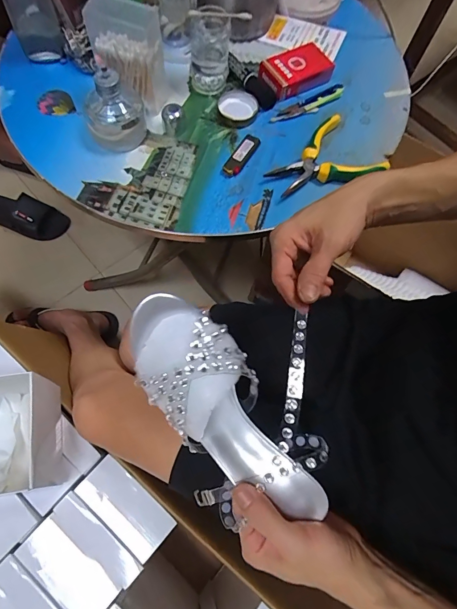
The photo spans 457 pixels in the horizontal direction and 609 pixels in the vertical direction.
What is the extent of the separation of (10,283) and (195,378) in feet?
2.771

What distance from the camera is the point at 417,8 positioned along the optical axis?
1.729m

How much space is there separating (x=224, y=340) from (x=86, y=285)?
705 mm

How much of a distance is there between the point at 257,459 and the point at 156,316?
0.143 m

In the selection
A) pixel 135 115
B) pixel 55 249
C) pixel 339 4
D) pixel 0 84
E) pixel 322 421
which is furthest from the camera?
pixel 55 249

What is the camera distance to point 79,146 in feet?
1.525

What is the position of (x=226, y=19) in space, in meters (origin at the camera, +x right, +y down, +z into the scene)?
(-0.006, -0.345, 0.474)

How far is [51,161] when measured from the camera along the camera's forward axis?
0.441 m

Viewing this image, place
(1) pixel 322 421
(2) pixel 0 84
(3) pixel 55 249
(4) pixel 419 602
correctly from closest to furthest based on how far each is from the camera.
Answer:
(4) pixel 419 602 < (1) pixel 322 421 < (2) pixel 0 84 < (3) pixel 55 249

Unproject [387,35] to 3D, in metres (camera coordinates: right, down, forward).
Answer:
(0.241, -0.407, 0.610)

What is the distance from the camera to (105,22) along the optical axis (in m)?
0.431

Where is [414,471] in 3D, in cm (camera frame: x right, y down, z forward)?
(17.7, 16.3, 33.5)

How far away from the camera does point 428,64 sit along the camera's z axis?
1.299 m

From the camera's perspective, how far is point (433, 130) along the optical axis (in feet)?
3.936

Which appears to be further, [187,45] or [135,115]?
[187,45]

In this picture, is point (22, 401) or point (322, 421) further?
point (22, 401)

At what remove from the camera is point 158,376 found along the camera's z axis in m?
0.273

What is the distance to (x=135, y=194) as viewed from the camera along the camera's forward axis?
1.442 ft

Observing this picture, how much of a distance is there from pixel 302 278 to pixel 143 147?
28.5 centimetres

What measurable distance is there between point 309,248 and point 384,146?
0.864 feet

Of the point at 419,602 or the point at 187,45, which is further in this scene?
the point at 187,45

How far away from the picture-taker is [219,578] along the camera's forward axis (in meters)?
0.627

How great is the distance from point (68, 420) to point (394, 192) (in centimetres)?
49.5
